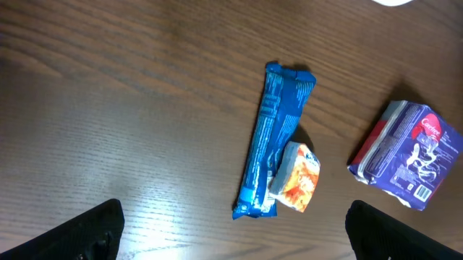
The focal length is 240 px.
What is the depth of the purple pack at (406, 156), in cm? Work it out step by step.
True span ≈ 12.5 cm
Endpoints: (384, 190), (435, 113)
Span in pixels = √((435 - 384)² + (190 - 113)²) = 92 px
Depth = focal length × true span / span in pixels = 240 × 12.5 / 92 = 32.6 cm
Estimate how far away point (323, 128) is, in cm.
32.4
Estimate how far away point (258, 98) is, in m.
0.288
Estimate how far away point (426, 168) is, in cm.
32.0
